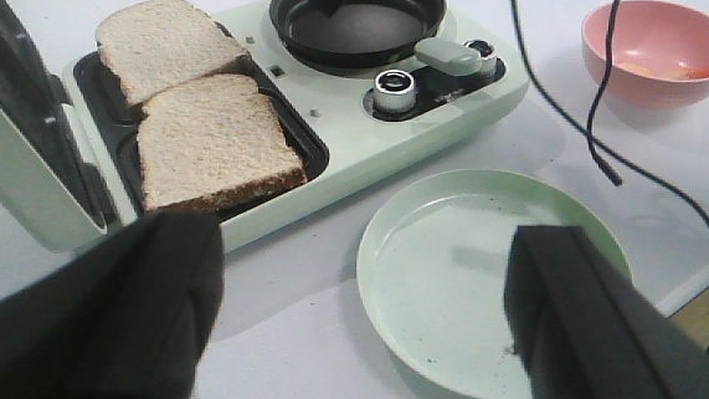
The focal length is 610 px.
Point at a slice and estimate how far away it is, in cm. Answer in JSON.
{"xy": [214, 151], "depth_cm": 44.0}
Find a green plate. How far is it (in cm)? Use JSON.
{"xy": [432, 262], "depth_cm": 44.1}
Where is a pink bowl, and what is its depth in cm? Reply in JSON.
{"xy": [674, 54], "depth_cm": 59.3}
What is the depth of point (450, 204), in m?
0.480
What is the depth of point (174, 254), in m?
0.099
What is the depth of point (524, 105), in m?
0.579
